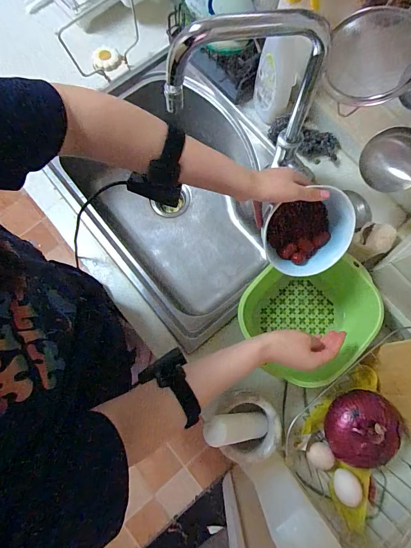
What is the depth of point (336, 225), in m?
0.479
